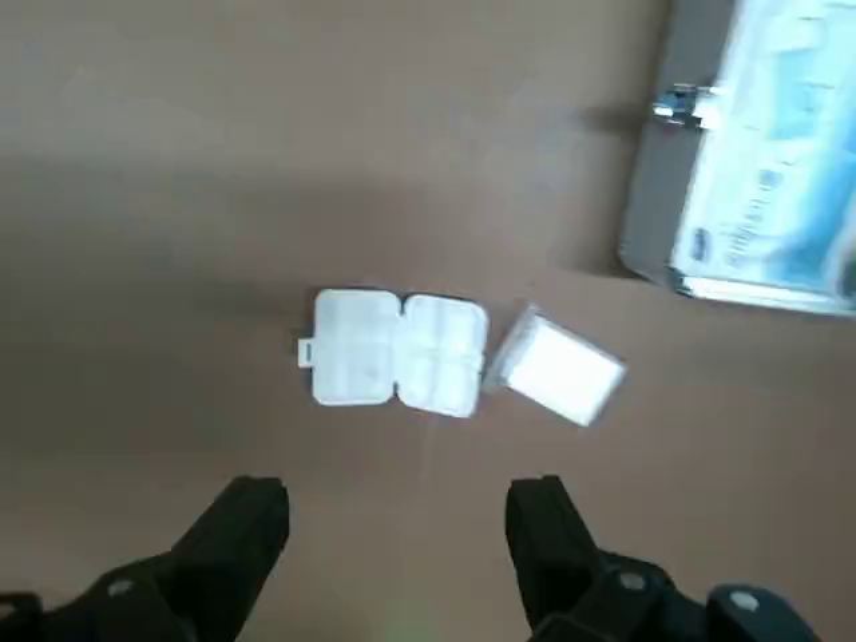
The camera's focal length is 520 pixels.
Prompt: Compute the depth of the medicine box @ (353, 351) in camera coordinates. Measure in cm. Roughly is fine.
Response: It's roughly 48 cm from the lens.

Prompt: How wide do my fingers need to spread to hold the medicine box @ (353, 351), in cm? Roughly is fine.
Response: It's about 10 cm across.

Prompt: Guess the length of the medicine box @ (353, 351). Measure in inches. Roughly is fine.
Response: My estimate is 7 in.

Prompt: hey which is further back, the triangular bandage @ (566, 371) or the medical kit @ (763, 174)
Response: The triangular bandage is more distant.

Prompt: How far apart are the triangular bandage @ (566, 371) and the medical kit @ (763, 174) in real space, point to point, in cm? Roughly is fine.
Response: approx 22 cm

